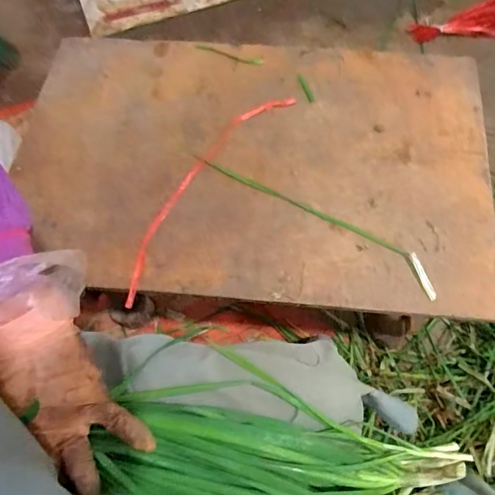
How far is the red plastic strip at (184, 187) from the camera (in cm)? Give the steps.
Endpoints: (291, 97), (125, 304)
Real size ≈ 34.2 cm
Size in the image = √((291 - 125)² + (304 - 97)²) = 265 px
Focal length ≈ 430 px
Distance from the camera = focal length · real size / size in the image = 430 · 34.2 / 265 = 55.5 cm
